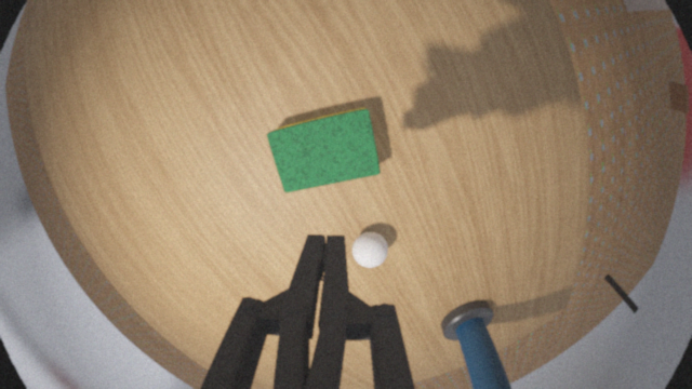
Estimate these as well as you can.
Input: What's the left-right, up-down, front-back correction to get the jaws on the sponge seen at (324,150)? Answer in a sentence.
Output: That's 0.9 cm left, 2.1 cm up and 9.4 cm forward.
Input: Compute the distance along the gripper's forward axis from the finger tips to the ball seen at (370,250). Tell me briefly.
Output: About 8.6 cm, forward only.
Input: Check the distance from my fingertips to the spot at (327,67). Tell me briefly.
Output: About 15.2 cm from the spot at (327,67).
